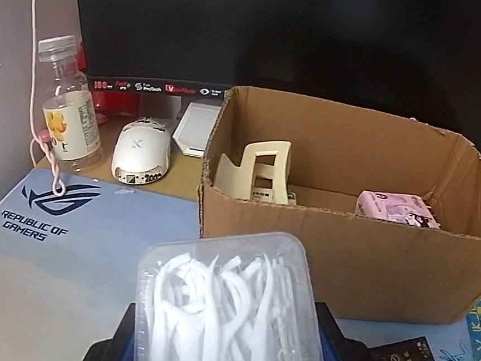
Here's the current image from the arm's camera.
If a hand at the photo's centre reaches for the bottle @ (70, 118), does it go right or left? left
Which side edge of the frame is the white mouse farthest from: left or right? right
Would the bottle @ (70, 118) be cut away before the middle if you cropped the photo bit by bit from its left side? yes
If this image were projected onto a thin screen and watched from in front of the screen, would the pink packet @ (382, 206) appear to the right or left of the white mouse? right
